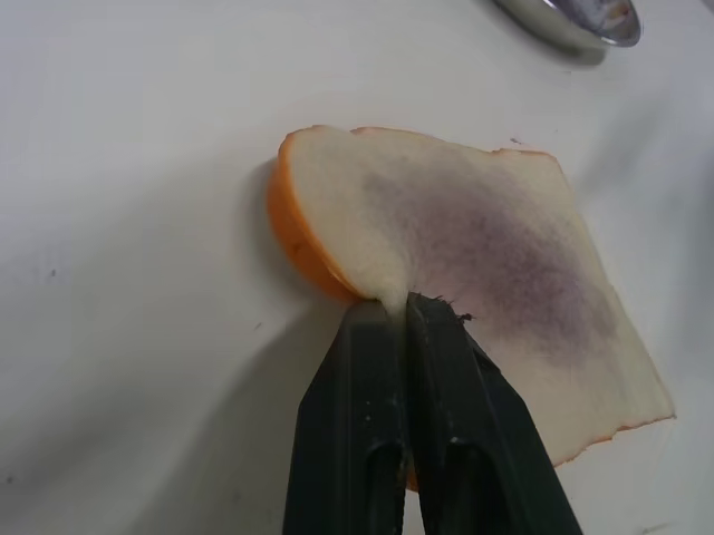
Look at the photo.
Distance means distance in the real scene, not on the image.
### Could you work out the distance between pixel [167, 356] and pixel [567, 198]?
14.8 cm or so.

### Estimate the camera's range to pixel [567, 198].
The depth is 16.7 cm.

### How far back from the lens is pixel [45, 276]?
9.0 cm, roughly.

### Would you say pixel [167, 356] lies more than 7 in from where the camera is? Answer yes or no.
no

